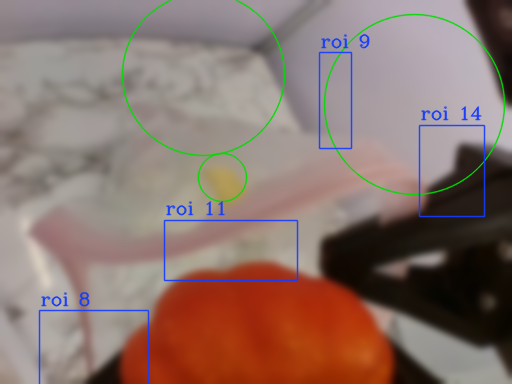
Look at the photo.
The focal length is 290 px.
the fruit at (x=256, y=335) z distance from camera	60 mm.
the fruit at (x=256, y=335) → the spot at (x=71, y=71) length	388 mm.
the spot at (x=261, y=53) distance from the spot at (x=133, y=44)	317 mm.
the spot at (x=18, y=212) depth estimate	217 mm.
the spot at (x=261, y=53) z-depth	608 mm.
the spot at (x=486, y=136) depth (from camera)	388 mm.
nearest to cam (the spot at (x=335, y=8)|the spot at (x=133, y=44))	The spot at (x=133, y=44).
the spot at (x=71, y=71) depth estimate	298 mm.
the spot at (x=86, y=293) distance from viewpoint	238 mm.
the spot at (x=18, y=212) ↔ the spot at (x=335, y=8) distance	640 mm.
